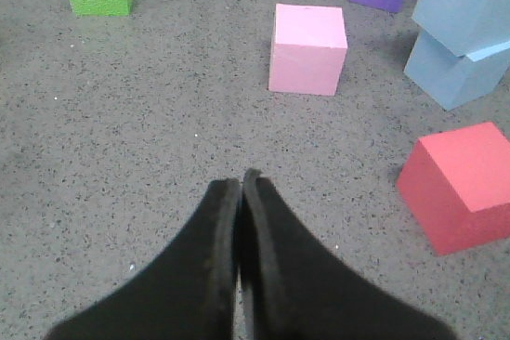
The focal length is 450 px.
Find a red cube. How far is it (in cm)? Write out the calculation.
Pixel: (466, 184)
Edge pixels: (452, 131), (484, 243)
Span in the image = √((484 - 452)² + (243 - 131)²) = 116 px
True span ≈ 8.1 cm
Depth = focal length × true span / span in the image = 450 × 8.1 / 116 = 31.4 cm
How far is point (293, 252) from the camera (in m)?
0.081
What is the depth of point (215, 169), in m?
0.367
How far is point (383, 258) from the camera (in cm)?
32.0
